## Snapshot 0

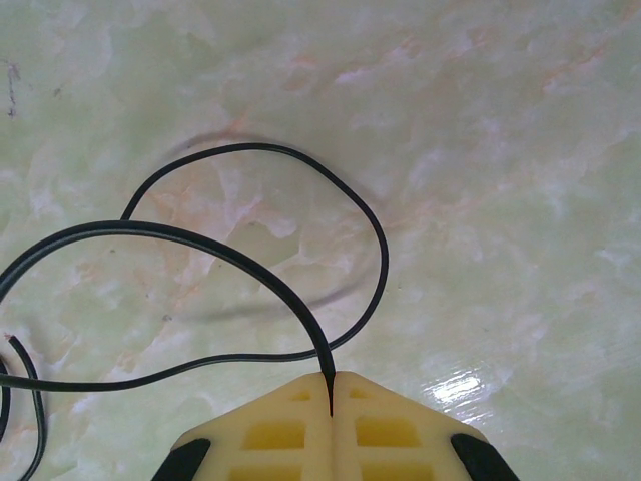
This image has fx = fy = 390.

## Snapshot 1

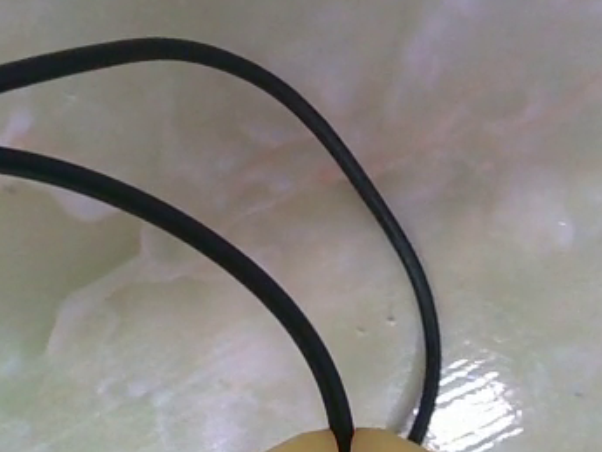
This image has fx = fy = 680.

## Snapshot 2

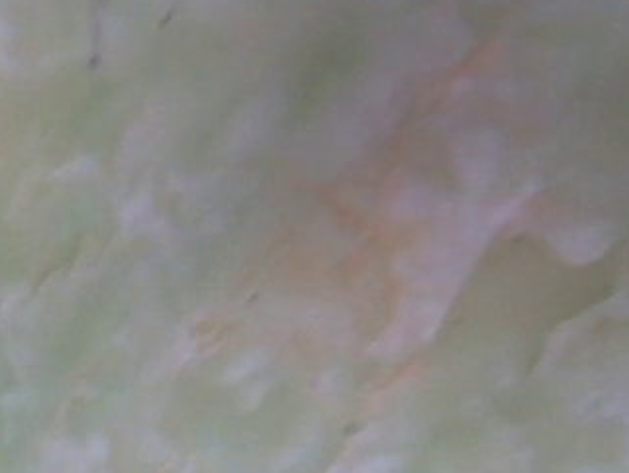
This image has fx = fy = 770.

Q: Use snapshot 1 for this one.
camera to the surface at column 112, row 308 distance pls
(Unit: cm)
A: 13.1 centimeters.
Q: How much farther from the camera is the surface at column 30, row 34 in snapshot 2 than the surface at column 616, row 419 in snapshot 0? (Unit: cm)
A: 5.5 centimeters.
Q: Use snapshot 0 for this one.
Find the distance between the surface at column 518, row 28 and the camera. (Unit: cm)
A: 17.7 centimeters.
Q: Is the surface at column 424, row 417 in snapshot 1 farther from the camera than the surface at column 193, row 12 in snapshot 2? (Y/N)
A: N.
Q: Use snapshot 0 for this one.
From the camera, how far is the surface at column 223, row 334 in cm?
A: 18.8 centimeters.
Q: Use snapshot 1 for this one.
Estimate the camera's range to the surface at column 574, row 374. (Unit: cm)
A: 14.1 centimeters.
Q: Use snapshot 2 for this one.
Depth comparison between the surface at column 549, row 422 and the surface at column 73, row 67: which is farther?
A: The surface at column 73, row 67.
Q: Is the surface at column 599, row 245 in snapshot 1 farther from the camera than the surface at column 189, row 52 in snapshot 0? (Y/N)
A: N.
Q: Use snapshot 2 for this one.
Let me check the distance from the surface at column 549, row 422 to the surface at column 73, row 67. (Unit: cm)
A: 16.3 centimeters.
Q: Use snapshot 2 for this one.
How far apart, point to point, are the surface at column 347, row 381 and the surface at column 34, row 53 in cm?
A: 13.3 centimeters.
